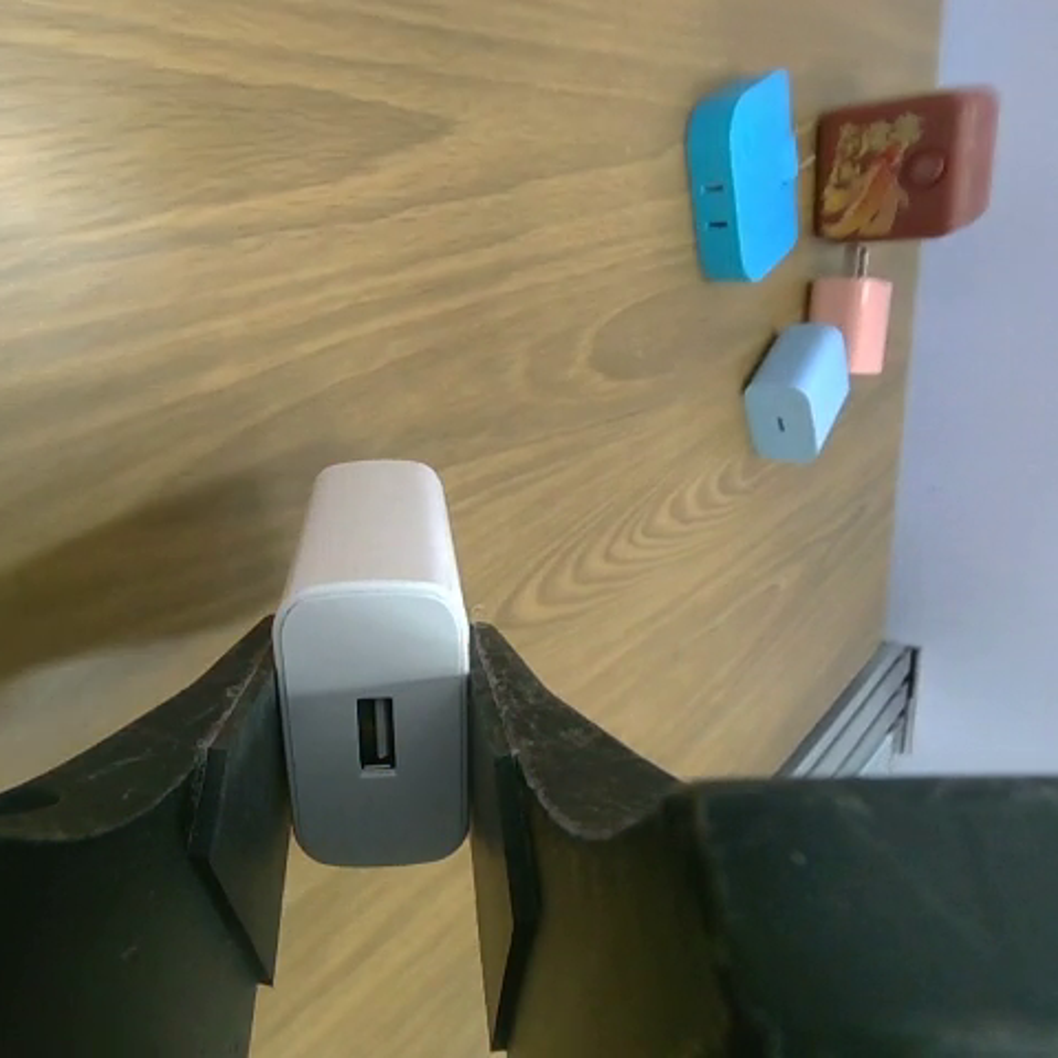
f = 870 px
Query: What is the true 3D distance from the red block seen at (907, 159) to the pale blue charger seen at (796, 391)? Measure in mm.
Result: 110 mm
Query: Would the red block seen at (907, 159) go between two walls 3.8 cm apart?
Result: No
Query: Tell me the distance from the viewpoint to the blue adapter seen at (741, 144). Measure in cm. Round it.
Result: 29 cm
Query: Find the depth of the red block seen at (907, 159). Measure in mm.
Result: 350 mm
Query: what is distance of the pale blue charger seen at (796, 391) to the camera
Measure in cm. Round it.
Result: 34 cm
